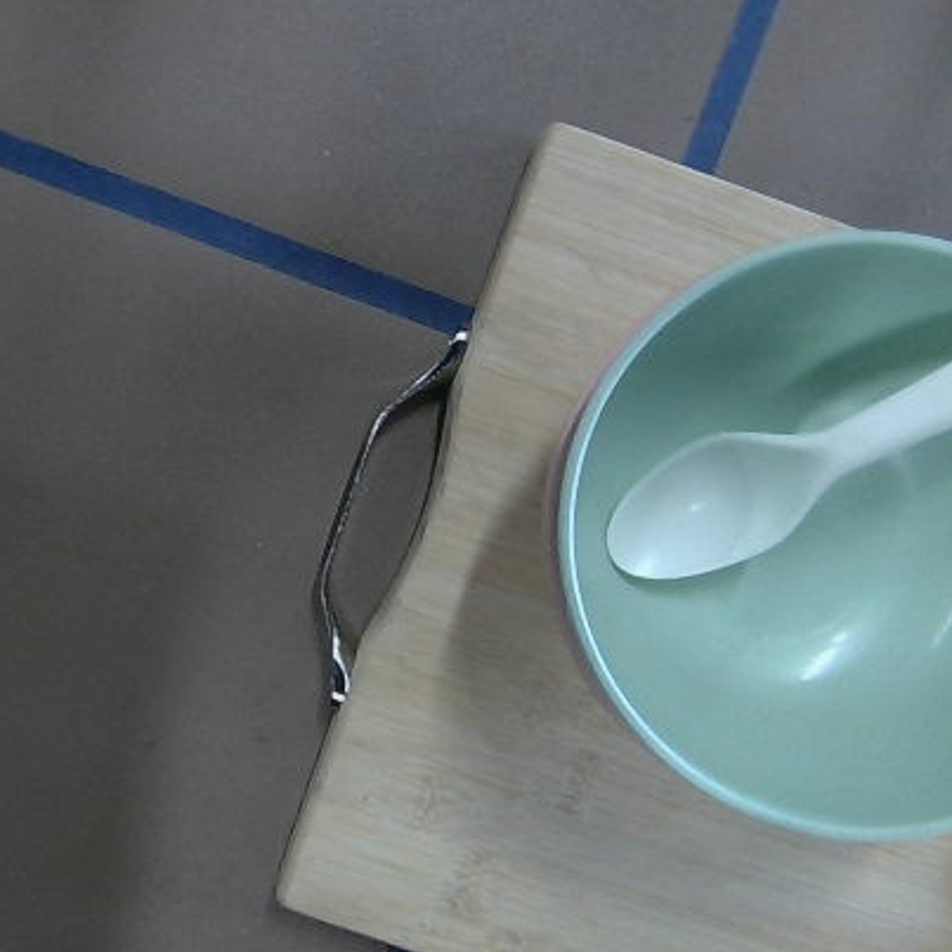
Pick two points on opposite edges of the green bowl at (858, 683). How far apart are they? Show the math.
True size ≈ 13.2 cm
Edge pixels: (810, 239), (810, 832)
Apparent size = 832 − 239 = 593 px
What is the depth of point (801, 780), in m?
0.260
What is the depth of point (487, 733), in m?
0.315
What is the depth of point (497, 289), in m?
0.309
